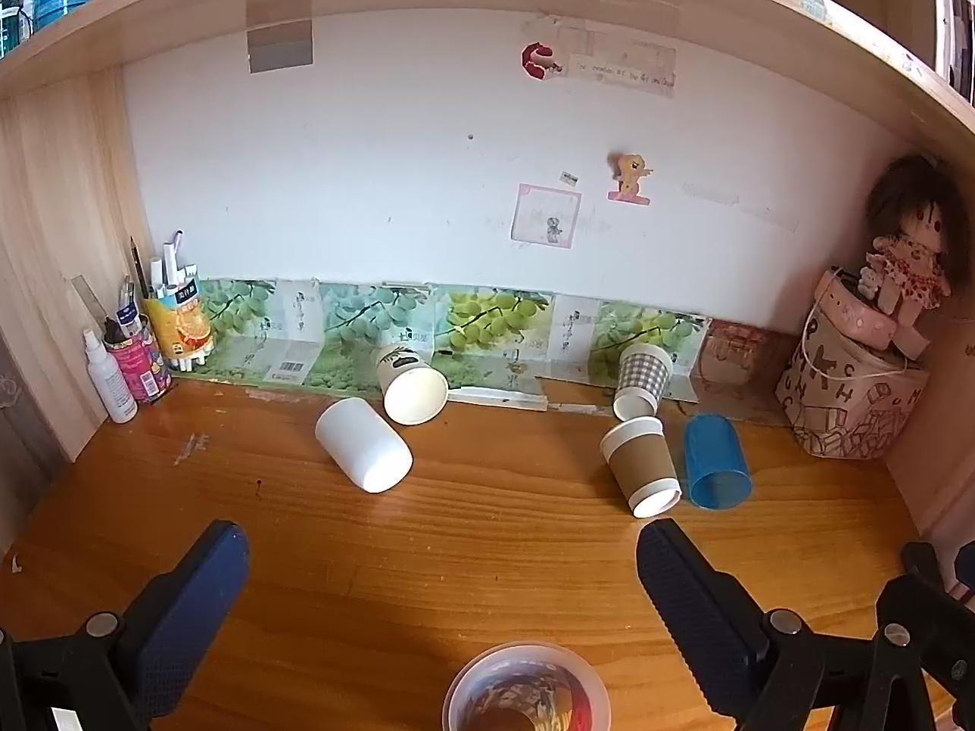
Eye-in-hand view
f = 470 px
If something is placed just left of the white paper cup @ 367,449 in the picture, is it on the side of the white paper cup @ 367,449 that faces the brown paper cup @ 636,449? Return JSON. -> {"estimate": "no"}
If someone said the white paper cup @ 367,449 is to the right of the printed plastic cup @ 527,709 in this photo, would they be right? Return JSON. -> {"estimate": "no"}
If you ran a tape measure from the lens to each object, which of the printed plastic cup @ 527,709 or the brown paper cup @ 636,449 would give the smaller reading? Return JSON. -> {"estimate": "the printed plastic cup"}
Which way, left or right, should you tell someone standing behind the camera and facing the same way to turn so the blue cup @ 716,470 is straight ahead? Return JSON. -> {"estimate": "right"}
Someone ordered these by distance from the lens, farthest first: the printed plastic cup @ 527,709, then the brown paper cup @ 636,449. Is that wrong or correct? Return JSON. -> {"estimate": "wrong"}
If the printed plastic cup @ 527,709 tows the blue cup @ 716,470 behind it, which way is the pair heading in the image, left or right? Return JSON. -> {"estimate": "left"}
